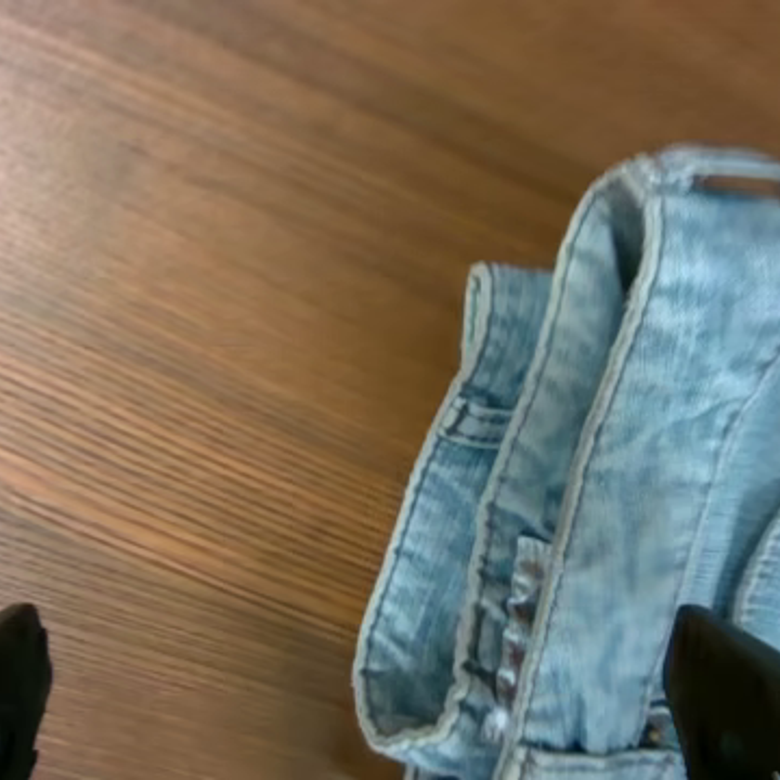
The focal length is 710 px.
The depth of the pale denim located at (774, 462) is twenty-two centimetres.
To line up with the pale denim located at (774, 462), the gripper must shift right.
